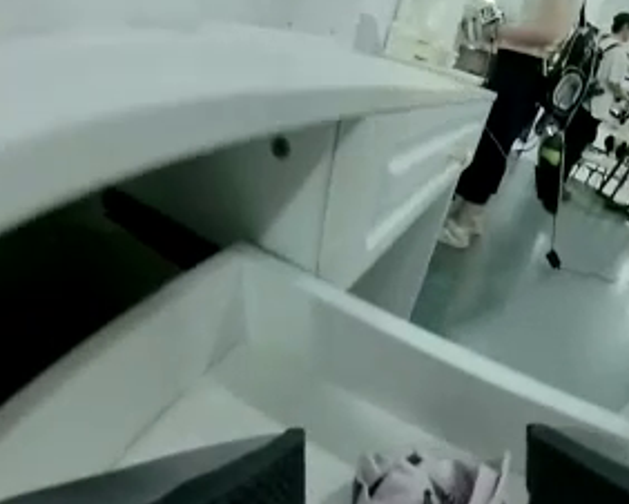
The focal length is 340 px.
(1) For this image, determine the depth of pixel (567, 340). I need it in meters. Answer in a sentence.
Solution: In this image, the depth of pixel (567, 340) is roughly 1.052m.
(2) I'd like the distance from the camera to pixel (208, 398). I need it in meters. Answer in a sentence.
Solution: The distance from the camera to pixel (208, 398) is 0.234m.
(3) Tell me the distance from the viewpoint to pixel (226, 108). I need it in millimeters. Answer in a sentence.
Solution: The distance between the lens and pixel (226, 108) is 97mm.
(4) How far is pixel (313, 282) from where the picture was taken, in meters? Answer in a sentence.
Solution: Along the camera's viewing axis, pixel (313, 282) is 0.239m out.
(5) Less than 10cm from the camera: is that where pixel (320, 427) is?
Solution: no
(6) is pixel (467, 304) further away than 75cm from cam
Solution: yes
